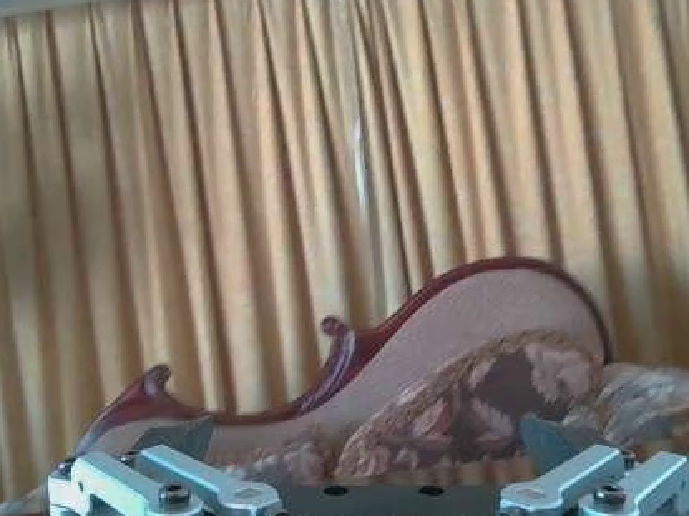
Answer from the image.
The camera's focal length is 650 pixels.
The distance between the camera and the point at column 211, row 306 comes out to 2.56 m.
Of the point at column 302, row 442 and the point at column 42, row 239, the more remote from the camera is the point at column 42, row 239.
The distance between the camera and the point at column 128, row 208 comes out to 2.60 m.
